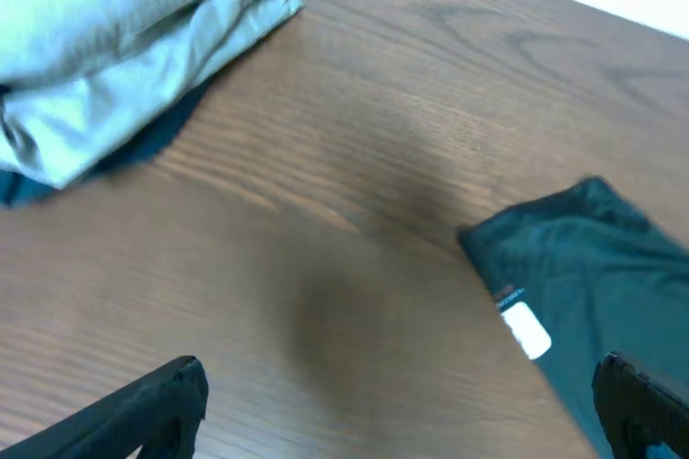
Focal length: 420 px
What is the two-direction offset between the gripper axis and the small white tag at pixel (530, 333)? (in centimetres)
right by 9.2 and down by 12.3
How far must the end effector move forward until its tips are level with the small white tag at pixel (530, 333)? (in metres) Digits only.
0.161
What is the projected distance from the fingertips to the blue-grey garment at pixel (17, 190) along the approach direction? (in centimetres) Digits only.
16.0
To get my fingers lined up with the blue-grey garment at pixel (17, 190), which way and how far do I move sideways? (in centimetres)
left by 23.0
